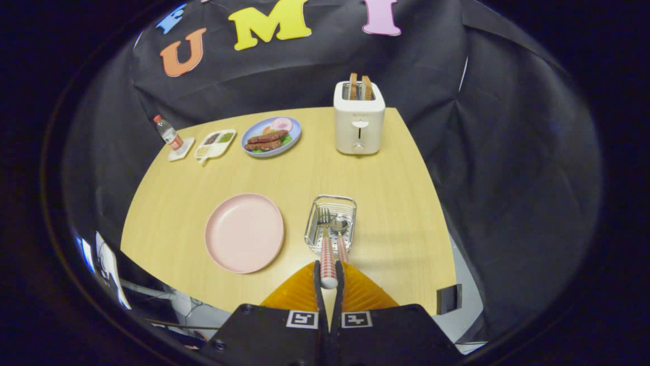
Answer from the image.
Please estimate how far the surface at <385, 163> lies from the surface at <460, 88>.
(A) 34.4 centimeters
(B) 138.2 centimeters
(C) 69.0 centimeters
C
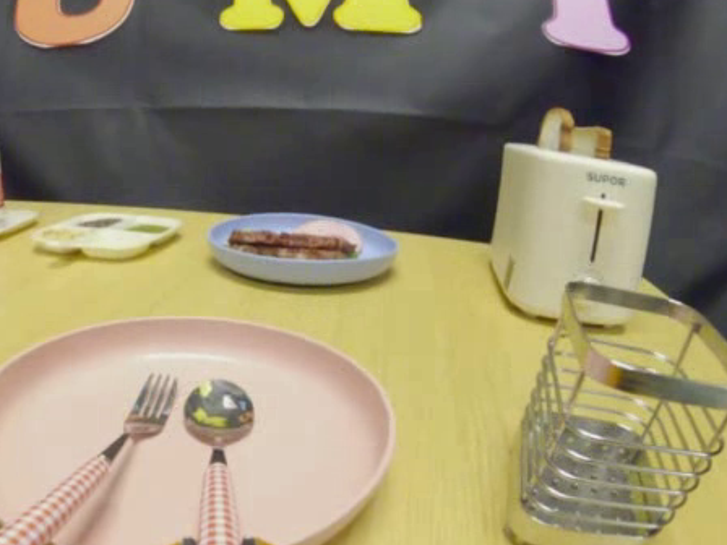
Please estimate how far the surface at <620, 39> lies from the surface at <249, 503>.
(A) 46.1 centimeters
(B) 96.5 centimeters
B
